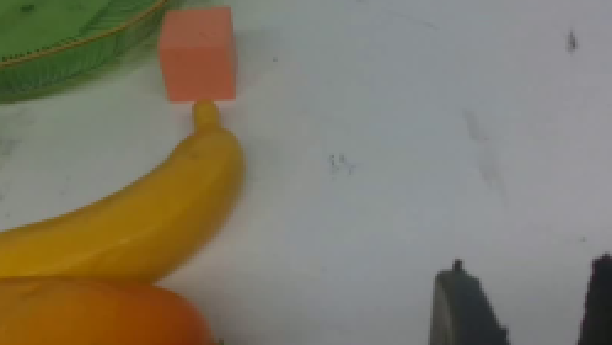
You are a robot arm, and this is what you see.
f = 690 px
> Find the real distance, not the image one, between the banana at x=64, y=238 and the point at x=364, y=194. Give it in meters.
Roughly 0.130 m.
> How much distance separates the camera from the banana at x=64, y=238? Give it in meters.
Roughly 0.252 m.
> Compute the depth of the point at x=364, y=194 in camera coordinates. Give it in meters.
Roughly 0.310 m.
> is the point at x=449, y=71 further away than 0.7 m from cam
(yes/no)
No.
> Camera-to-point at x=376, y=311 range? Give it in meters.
Roughly 0.266 m.
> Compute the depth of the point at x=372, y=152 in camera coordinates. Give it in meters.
Roughly 0.329 m.
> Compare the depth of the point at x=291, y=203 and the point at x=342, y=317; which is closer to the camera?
The point at x=342, y=317.
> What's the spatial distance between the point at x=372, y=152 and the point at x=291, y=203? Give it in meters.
Roughly 0.050 m.
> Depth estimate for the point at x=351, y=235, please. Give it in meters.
Roughly 0.293 m.
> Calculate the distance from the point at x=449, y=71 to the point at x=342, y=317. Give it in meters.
Roughly 0.166 m.
